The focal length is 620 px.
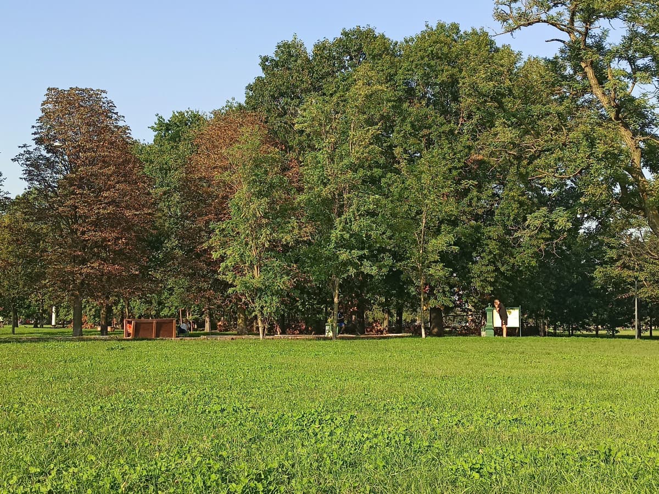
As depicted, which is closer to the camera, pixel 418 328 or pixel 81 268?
pixel 81 268

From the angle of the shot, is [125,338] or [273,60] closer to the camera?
[125,338]

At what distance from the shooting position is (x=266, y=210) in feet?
92.7

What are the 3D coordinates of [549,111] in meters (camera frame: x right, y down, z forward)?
(8.82, -5.44, 24.92)

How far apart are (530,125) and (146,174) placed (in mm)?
25838

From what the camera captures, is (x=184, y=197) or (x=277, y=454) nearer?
(x=277, y=454)

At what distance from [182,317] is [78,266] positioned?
2496 cm

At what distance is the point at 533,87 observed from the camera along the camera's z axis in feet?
86.0

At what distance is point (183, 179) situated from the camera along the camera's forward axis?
3819 cm

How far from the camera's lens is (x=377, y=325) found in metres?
49.4

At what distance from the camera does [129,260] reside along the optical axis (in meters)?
32.8

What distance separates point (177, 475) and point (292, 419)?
2428 millimetres

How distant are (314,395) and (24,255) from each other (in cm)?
2655

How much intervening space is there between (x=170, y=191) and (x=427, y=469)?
39.4 meters

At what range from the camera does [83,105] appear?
32.2 m

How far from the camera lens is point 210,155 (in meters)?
36.2

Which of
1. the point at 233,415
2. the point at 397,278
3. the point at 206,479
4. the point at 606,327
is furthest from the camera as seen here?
the point at 606,327

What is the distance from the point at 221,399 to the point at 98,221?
24.8 metres

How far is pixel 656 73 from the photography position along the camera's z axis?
23375 millimetres

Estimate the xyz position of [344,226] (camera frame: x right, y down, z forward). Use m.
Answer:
(0.69, -0.96, 28.55)

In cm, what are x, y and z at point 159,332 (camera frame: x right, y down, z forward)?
(-848, 428, 3103)

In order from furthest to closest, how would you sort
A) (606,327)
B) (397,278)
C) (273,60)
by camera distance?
(606,327) → (273,60) → (397,278)

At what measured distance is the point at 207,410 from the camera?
25.0 ft
